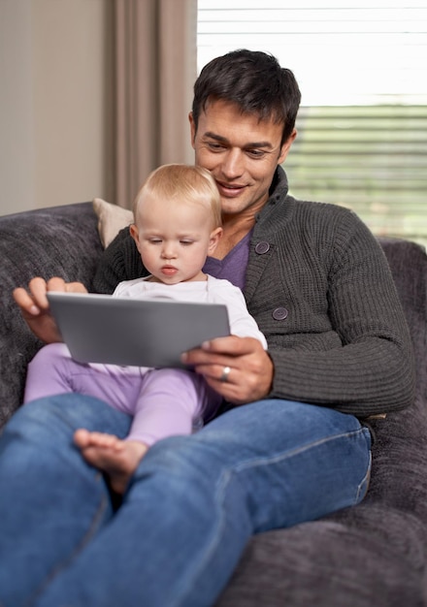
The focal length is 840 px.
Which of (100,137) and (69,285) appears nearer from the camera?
(69,285)

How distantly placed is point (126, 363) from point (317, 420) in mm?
352

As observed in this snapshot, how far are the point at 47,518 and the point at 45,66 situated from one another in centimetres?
302

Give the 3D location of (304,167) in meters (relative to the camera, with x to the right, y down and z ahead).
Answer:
(0.43, -0.65, 3.97)

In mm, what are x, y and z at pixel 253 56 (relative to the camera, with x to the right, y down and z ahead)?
(91, -558, 1895)

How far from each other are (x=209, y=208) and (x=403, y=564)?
2.46ft

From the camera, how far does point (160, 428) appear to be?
4.35 ft

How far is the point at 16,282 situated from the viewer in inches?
70.5

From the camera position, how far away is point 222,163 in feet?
6.08

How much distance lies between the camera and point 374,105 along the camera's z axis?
12.8 ft

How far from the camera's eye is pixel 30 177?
3.74 metres

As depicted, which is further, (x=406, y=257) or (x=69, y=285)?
(x=406, y=257)

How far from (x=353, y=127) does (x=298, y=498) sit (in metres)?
2.83

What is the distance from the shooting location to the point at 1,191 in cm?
329

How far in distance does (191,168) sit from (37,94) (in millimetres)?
2309

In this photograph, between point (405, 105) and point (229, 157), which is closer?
point (229, 157)

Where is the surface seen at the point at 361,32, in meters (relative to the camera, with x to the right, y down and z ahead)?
(0.67, -1.23, 3.81)

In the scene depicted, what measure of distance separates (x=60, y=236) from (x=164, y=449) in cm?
96

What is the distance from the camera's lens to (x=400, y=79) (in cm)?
385

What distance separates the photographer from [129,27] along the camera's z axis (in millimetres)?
3670

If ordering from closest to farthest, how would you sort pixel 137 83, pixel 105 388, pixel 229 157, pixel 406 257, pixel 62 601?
pixel 62 601 → pixel 105 388 → pixel 229 157 → pixel 406 257 → pixel 137 83

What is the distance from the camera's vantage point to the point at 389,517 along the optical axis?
148 cm

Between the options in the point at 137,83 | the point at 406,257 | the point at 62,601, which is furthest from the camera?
the point at 137,83
